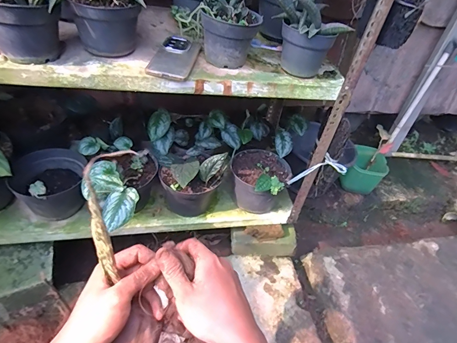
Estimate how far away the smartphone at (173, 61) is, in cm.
63.1
